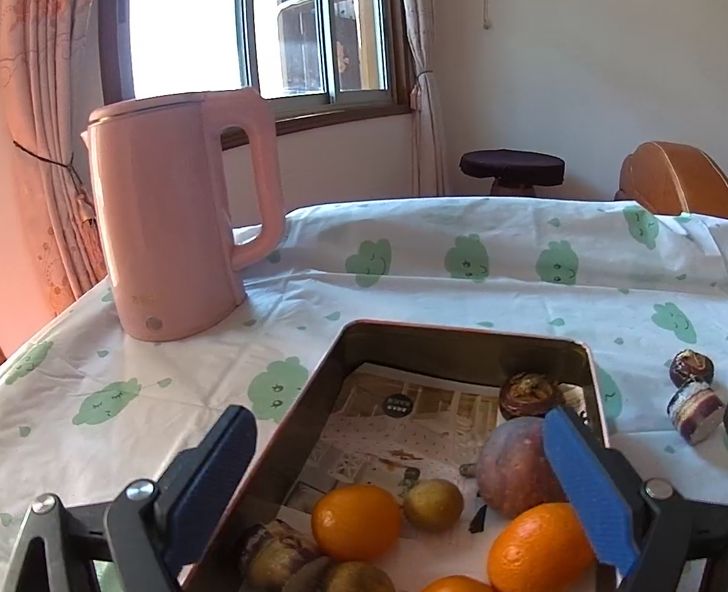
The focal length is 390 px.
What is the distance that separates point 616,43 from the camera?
1.578 metres

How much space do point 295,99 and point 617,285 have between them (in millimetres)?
1515

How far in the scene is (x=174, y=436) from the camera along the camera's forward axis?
8.66 inches

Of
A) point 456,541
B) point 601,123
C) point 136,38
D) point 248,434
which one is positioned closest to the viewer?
point 248,434

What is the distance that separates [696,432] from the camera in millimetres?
149

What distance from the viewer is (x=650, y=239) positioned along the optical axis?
1.087 ft

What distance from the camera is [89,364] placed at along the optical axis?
11.44 inches

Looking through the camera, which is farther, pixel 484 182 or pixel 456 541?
pixel 484 182

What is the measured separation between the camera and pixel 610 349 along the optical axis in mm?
248

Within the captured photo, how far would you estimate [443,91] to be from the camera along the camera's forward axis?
7.429ft

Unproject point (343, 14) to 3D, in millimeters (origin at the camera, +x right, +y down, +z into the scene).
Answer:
(-146, -1491, 1648)

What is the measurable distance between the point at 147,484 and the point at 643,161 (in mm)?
1899

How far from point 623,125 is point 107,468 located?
8.701ft

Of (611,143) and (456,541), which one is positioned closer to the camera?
(456,541)

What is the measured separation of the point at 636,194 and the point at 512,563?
1919 mm

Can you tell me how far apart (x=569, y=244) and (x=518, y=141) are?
222.6 centimetres

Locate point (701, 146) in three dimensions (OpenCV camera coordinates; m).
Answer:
(2.065, -0.961, 1.557)

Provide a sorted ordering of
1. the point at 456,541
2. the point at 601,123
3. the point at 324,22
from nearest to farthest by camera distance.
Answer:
the point at 456,541 < the point at 324,22 < the point at 601,123

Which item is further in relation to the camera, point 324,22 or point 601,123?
point 601,123

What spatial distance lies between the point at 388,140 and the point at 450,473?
6.803ft

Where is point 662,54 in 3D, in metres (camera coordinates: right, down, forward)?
(1.750, -1.495, 1.443)

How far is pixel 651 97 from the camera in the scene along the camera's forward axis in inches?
63.80

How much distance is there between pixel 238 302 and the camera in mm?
374
